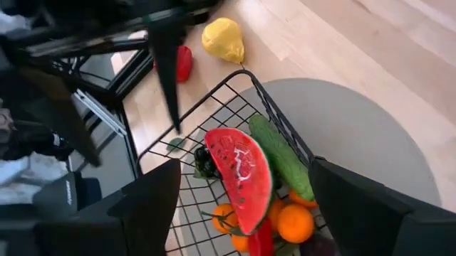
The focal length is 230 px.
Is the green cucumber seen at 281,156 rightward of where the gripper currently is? Yes
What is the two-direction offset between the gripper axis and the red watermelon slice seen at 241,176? Right by 0.4 cm, down by 11.0 cm
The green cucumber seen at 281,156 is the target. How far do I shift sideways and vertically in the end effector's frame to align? Right by 5.7 cm, down by 8.7 cm
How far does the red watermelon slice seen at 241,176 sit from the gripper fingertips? 19.6 cm
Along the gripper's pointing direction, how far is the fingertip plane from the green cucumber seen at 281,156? 17.3 cm
